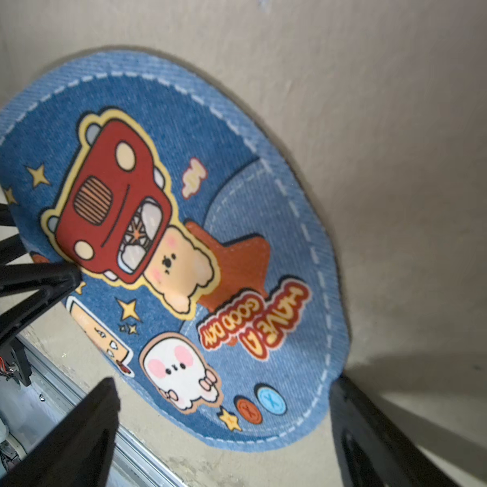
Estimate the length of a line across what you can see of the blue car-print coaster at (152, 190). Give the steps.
Real size ≈ 15.6 cm
Edge pixels: (63, 65), (307, 433)
Size in pixels = √((307 − 63)² + (433 − 65)²) = 442 px
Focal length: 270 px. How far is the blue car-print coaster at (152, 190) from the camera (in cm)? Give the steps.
Depth = focal length × real size ÷ size in pixels = 270 × 15.6 ÷ 442 = 9.5 cm
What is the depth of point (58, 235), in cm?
14.0
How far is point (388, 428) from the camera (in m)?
0.070
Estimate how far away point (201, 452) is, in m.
0.162
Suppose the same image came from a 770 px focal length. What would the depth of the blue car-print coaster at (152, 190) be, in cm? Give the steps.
Depth = focal length × real size ÷ size in pixels = 770 × 15.6 ÷ 442 = 27.2 cm
